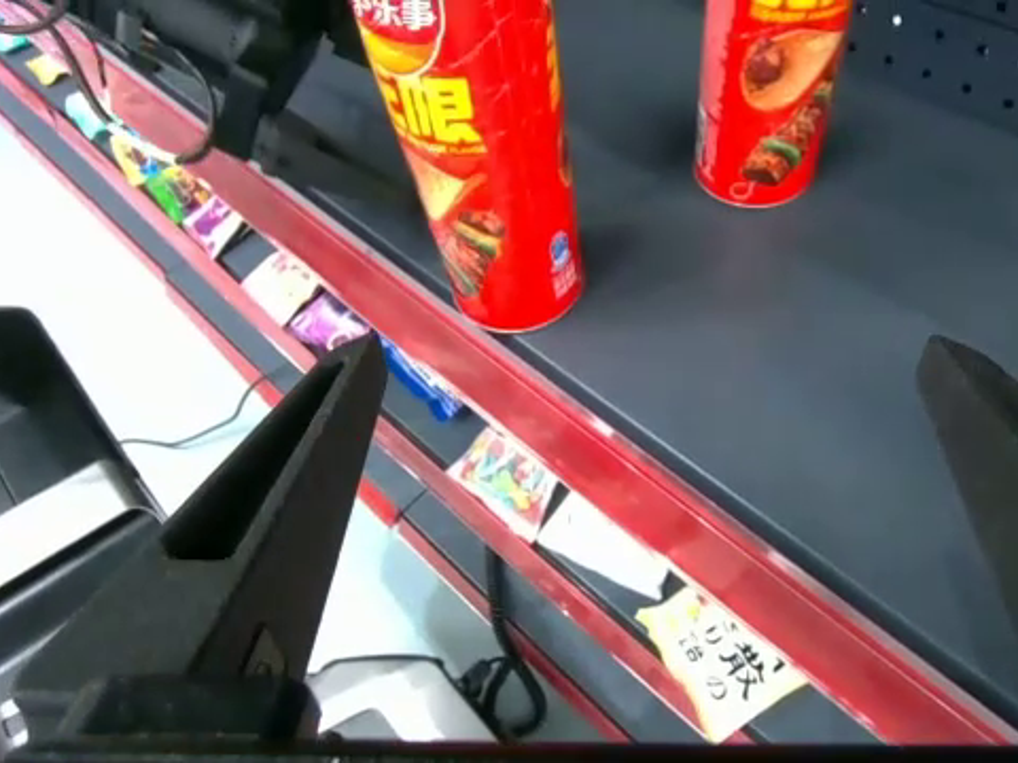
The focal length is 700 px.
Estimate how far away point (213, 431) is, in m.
1.411
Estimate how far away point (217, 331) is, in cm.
144.7
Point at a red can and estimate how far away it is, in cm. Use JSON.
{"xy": [770, 39], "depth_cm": 28.8}
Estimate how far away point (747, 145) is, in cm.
33.8
